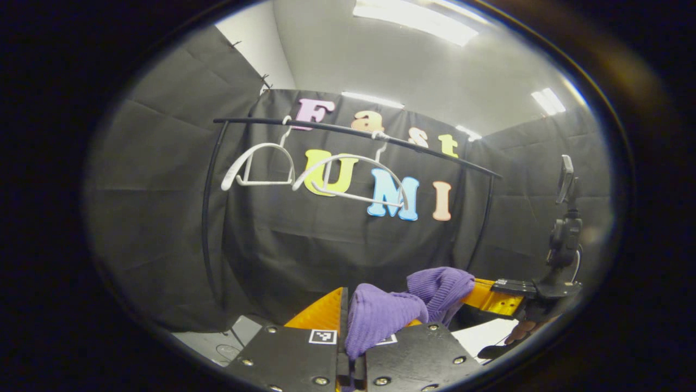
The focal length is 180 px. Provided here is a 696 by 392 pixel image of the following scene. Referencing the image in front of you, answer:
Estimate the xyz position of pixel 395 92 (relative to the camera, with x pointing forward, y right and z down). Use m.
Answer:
(2.218, 0.752, -1.919)

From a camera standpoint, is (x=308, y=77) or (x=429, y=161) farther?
(x=308, y=77)

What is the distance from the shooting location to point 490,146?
1110 millimetres

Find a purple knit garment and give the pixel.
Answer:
[380, 318]

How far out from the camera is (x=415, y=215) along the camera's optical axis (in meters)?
1.022

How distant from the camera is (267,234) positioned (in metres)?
0.920

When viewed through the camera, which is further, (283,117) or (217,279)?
(283,117)

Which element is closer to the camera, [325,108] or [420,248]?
[420,248]

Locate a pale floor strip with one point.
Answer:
(217, 340)

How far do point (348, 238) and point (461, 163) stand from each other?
0.713 m

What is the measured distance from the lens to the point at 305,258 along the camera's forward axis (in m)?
0.900

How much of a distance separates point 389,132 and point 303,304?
1.453 m

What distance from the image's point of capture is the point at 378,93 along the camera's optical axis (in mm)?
2371

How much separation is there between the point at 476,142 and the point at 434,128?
433mm

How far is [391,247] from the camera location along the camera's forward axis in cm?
96.1

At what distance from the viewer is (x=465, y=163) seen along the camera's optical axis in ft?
1.578

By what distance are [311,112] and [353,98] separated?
379mm

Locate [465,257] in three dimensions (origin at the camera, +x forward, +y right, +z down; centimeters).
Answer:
(88.4, 76.8, 43.1)

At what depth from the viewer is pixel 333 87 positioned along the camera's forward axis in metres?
2.460

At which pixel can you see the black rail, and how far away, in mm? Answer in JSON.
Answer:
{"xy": [354, 132], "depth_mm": 420}
